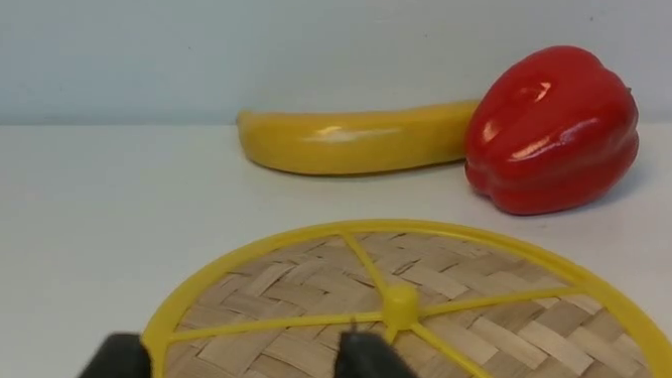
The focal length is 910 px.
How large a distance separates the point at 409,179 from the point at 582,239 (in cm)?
10.2

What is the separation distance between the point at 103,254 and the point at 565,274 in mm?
227

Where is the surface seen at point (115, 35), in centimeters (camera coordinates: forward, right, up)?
(57.1, -14.1, 9.9)

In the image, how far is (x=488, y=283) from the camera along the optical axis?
419 millimetres

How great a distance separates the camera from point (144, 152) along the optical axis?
1.841 feet

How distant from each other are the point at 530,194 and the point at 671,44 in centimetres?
15.6

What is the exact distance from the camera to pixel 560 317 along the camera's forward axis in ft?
1.32

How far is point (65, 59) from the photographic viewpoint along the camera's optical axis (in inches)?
22.85

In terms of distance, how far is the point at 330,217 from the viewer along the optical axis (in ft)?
1.63

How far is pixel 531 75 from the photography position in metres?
0.49

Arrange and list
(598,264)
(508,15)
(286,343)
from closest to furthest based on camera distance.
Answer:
(286,343) → (598,264) → (508,15)

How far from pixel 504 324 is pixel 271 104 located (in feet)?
0.84

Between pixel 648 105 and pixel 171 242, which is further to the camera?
pixel 648 105

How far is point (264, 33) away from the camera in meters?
0.57

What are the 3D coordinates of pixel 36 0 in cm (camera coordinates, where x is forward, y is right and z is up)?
(55.8, -18.9, 12.0)

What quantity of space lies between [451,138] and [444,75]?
6.5cm

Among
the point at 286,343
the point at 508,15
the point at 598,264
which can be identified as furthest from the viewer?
the point at 508,15

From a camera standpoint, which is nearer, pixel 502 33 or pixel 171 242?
pixel 171 242

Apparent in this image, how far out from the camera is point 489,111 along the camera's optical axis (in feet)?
1.60

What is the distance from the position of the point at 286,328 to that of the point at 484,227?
0.478ft

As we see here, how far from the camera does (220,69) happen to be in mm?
583

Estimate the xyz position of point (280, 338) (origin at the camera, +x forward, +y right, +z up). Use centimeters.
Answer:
(37.9, -2.3, -6.2)

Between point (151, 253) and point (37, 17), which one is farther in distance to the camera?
point (37, 17)
